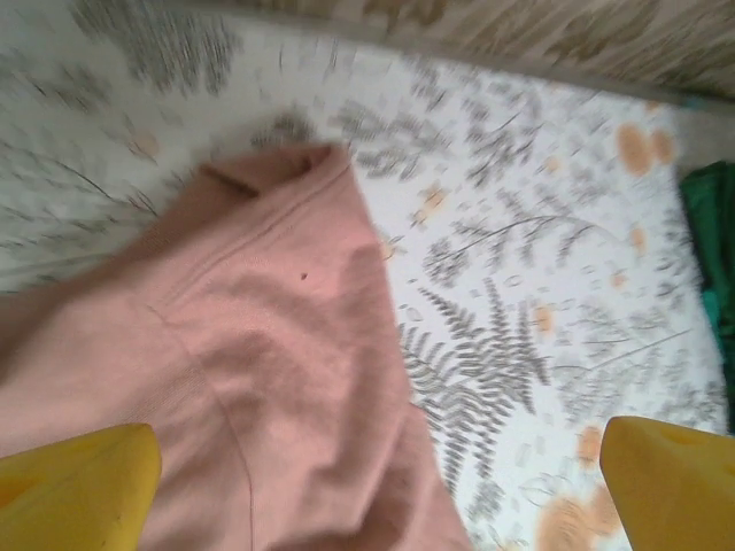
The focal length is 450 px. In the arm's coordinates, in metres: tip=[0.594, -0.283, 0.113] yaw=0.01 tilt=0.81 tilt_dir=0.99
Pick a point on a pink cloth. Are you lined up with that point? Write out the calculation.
Pink cloth: pixel (264, 344)
Spot straight below the gripper: (267, 409)
Gap right in the image ≈ -0.002 m
Gap up in the image ≈ 0.023 m
Image right, in the arm's axes = (cos(yaw), sin(yaw)) = (cos(0.01), sin(0.01)) = (1.000, 0.010)
Image up, in the arm's axes = (-sin(yaw), cos(yaw)) = (-0.010, 1.000)
Move = gap right × image right + gap up × image up = -0.002 × (1.000, 0.010) + 0.023 × (-0.010, 1.000) = (-0.002, 0.023) m
New position = tip + move = (0.594, -0.283) + (-0.002, 0.023) = (0.592, -0.260) m
Length of the move = √((-0.002)² + 0.023²) = 0.023 m
Lined up (within 0.02 m)? 0.023 ≥ 0.02, so no
